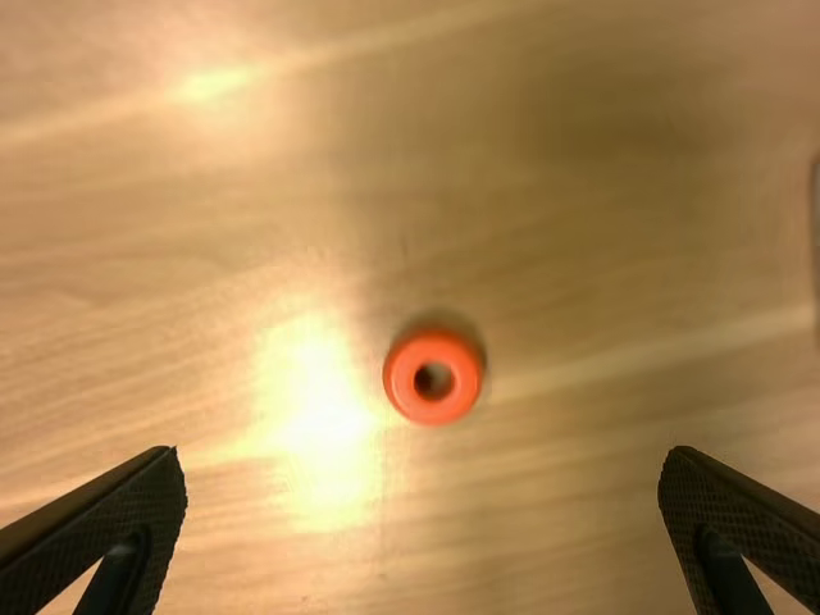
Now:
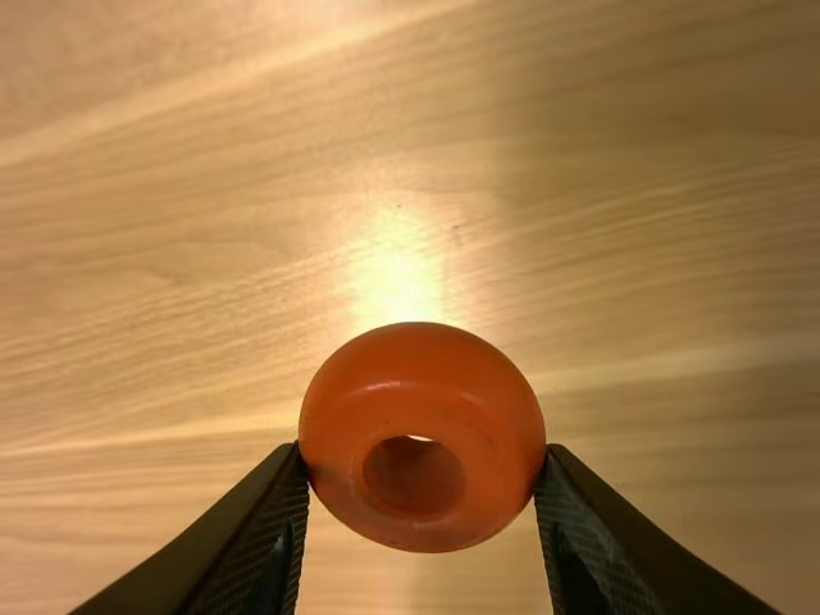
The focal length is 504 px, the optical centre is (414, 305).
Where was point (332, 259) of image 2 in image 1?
[277, 271]
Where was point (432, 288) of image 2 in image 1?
[381, 298]
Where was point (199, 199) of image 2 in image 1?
[134, 211]
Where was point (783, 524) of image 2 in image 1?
hidden
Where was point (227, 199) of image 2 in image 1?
[165, 211]
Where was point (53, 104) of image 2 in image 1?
out of view
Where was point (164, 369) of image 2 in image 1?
[75, 407]
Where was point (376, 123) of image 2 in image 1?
[325, 135]
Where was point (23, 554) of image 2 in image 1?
out of view
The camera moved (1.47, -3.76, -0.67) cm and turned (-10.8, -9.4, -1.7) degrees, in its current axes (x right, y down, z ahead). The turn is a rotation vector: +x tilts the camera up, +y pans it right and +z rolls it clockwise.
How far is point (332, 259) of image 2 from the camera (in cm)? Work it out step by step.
In image 1: (277, 271)
Lens distortion: small
Without the rotation = (277, 271) rotated by (10.8, 9.4, 1.7) degrees = (363, 173)
Shift in y = 173 - 259 = -86 px
Pixels from centre = 173 - 305 = -132 px
Depth = (focal length * move down - pixels from centre * move ahead) / shift = (504 * (-3.76) - (-132) * (-0.67)) / (-86) = (-1895.04 - 88.44) / (-86) = -1983.48 / (-86) = 23.1 cm
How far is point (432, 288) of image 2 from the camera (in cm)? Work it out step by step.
In image 1: (381, 298)
Lens distortion: small
Without the rotation = (381, 298) rotated by (10.8, 9.4, 1.7) degrees = (466, 201)
Shift in y = 201 - 288 = -87 px
Pixels from centre = 201 - 305 = -104 px
Depth = (focal length * move down - pixels from centre * move ahead) / shift = (504 * (-3.76) - (-104) * (-0.67)) / (-87) = (-1895.04 - 69.68) / (-87) = -1964.72 / (-87) = 22.6 cm
